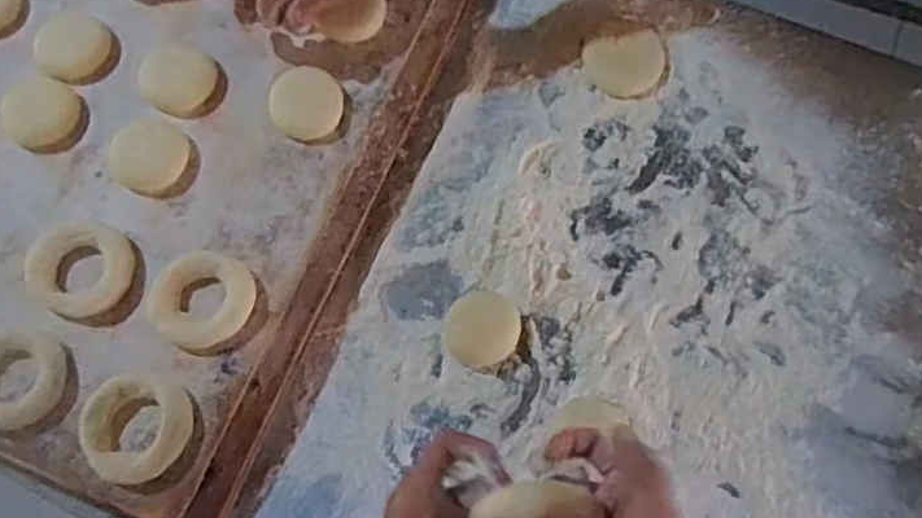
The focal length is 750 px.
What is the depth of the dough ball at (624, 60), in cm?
63.4
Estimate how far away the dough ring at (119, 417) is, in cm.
52.1
